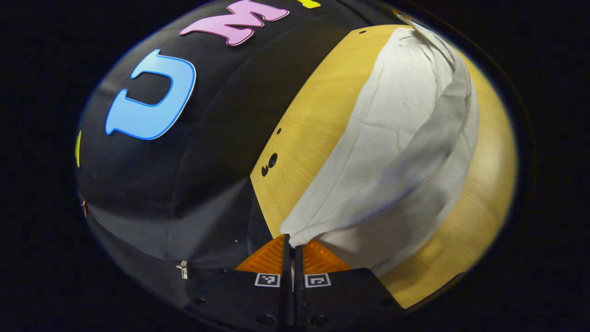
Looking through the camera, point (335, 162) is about 262 mm away.
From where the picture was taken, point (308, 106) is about 457 mm away.
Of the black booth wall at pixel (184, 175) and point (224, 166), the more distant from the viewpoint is point (224, 166).
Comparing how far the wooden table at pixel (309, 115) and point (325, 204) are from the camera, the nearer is point (325, 204).
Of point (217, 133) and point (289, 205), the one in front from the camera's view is point (289, 205).
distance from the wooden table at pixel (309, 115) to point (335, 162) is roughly 245 mm
